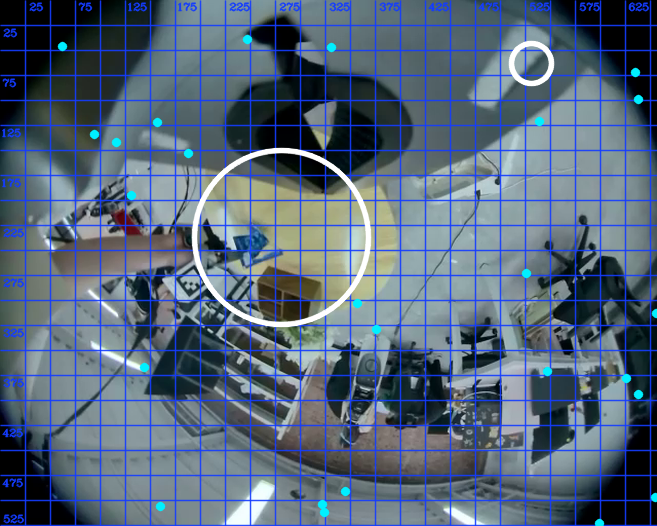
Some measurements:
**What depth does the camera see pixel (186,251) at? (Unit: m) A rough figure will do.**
0.25 m.

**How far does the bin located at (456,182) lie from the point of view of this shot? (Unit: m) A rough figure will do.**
0.29 m.

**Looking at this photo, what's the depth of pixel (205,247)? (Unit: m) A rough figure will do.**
0.28 m.

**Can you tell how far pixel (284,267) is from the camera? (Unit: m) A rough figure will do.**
0.49 m.

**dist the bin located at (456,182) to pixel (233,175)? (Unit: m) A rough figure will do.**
0.54 m.

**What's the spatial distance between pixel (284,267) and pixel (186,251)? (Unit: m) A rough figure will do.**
0.28 m.

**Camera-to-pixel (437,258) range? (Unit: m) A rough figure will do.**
1.01 m.

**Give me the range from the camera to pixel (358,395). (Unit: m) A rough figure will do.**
1.60 m.

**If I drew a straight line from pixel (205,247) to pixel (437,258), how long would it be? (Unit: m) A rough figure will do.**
1.31 m.

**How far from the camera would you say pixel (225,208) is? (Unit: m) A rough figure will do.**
0.38 m.

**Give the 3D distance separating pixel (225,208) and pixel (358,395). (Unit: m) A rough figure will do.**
2.23 m.

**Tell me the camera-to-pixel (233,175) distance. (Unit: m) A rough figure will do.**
0.30 m.

